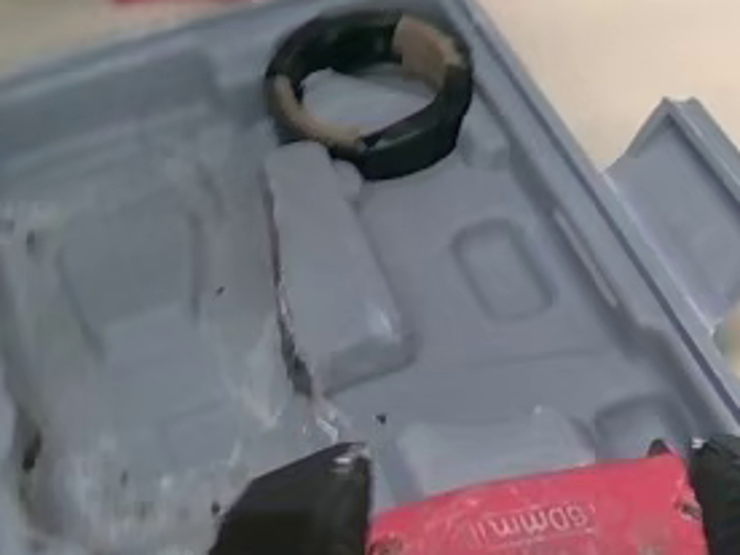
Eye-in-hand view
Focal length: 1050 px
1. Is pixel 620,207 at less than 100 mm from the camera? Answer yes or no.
no
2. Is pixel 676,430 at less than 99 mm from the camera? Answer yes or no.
no
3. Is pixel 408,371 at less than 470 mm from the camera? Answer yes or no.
yes
